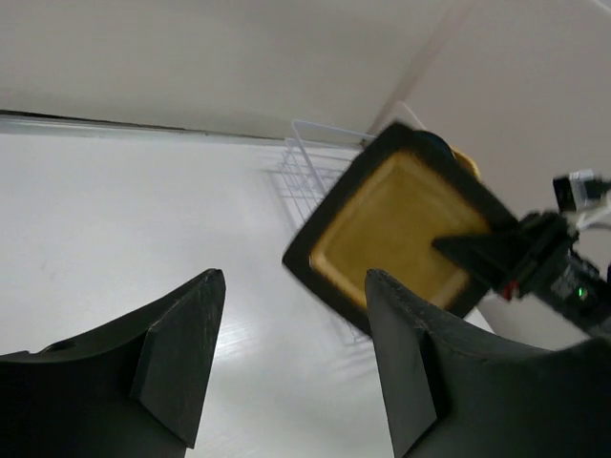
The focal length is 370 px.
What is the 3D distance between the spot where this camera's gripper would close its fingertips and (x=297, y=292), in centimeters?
44.4

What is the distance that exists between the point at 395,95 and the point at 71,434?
1.00 meters

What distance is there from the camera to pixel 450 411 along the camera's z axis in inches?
2.55

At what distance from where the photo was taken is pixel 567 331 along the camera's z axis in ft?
2.42

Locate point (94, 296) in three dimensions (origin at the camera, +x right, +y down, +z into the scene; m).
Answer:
(-0.248, 0.072, 0.429)

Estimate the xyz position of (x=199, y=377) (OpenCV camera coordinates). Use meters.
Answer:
(-0.035, 0.045, 0.118)

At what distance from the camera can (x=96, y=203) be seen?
502 mm

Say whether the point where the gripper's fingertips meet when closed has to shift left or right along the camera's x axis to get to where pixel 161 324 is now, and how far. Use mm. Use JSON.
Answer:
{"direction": "left", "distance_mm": 29}

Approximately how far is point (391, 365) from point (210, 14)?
0.61 meters

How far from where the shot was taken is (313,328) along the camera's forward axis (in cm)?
56.1

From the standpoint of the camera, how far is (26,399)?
51mm

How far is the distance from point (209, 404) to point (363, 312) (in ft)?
0.67

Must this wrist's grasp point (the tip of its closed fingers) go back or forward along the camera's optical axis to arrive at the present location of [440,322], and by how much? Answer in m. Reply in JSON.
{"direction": "back", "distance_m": 0.061}

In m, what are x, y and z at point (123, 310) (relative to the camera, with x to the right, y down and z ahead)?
(-0.217, 0.090, 0.437)

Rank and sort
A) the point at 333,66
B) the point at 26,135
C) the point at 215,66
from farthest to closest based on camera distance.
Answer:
1. the point at 333,66
2. the point at 215,66
3. the point at 26,135

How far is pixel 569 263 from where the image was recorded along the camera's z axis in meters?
0.36

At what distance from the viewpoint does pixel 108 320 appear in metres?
0.42

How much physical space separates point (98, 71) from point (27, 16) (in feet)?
0.33

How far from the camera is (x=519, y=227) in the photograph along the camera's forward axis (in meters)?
0.38

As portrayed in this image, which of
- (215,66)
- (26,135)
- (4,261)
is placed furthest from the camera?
(215,66)

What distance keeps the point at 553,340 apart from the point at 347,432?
20.80 inches

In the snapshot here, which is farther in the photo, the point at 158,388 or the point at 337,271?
the point at 337,271

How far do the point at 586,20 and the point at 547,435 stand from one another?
2.834ft

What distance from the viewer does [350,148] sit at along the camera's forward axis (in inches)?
38.54

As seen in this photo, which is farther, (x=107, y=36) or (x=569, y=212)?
(x=107, y=36)

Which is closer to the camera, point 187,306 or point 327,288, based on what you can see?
point 187,306

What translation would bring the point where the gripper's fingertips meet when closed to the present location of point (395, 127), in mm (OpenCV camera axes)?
(93, -124, 224)
